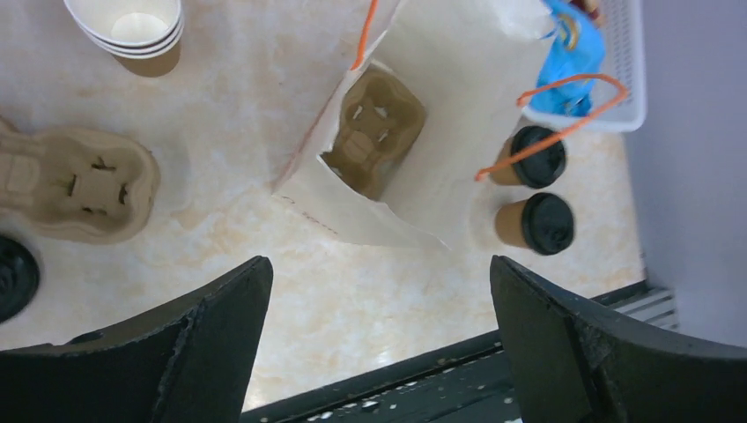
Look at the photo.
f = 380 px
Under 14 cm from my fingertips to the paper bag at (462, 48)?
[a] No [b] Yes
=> a
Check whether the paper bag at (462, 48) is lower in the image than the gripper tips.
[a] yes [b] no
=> b
